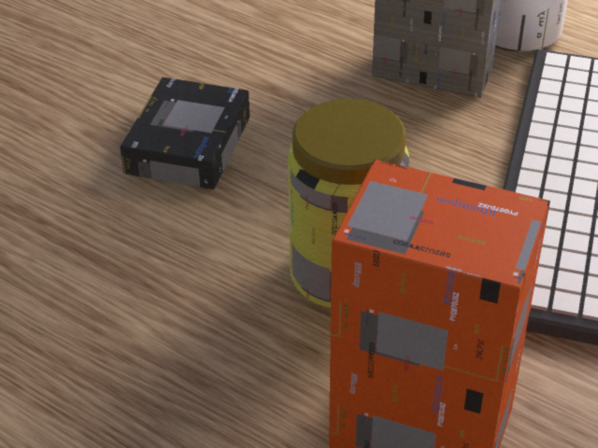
Operator: Pick the nearer of the box at (x=430, y=310) and the surface at (x=59, y=282).
Robot: The box at (x=430, y=310)
Operator: From this vantage point, how far off is the surface at (x=196, y=350)? Round it.
Robot: Approx. 29 inches
Operator: Of the surface at (x=302, y=134) and the surface at (x=374, y=290), which one is farther from the camera?
Robot: The surface at (x=302, y=134)
Operator: From this vantage point, how far off is the surface at (x=318, y=308)? Round it.
Robot: Approx. 30 inches
Operator: Is the separation between the surface at (x=562, y=119) and the camera under 14 inches? Write 1 for yes and 0 for no.
Robot: 0
Operator: i need the depth for the surface at (x=338, y=91)
Round it.
Robot: Approx. 36 inches
Operator: For the log: distance between the box at (x=430, y=310) and the surface at (x=196, y=350)? Round it.
Robot: Approx. 8 inches
